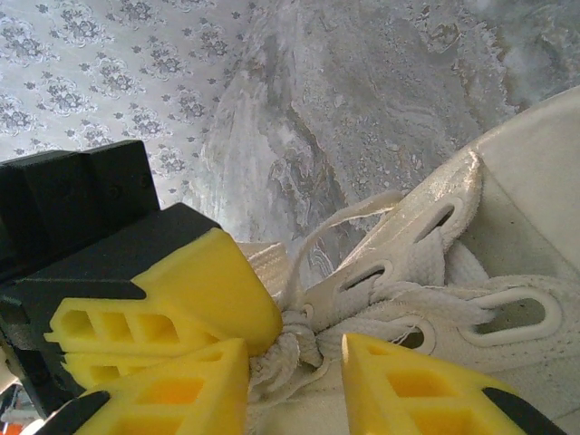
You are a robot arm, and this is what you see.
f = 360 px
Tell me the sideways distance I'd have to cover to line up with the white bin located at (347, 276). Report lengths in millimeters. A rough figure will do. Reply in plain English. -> I can't see the white bin here.
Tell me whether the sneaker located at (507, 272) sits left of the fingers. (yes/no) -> no
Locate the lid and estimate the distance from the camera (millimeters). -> I can't tell, because I don't see any lid.
